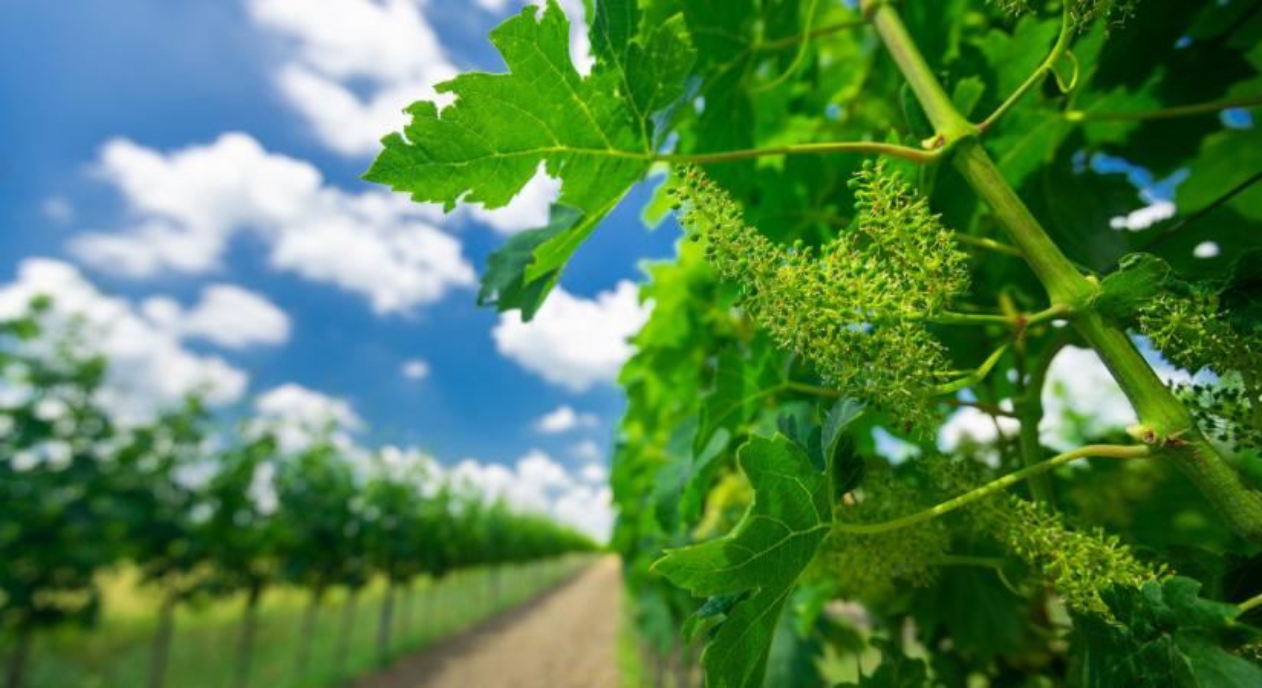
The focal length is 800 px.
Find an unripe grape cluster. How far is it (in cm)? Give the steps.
Position in the image: (846, 288)
Endpoints: (675, 190), (944, 352)
Apparent size = √((944 − 675)² + (352 − 190)²) = 314 px
Real size ≈ 9.5 cm
Distance = focal length × real size / apparent size = 800 × 9.5 / 314 = 24.2 cm
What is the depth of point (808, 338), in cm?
24.0
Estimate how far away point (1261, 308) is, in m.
0.227
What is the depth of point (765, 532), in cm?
26.0
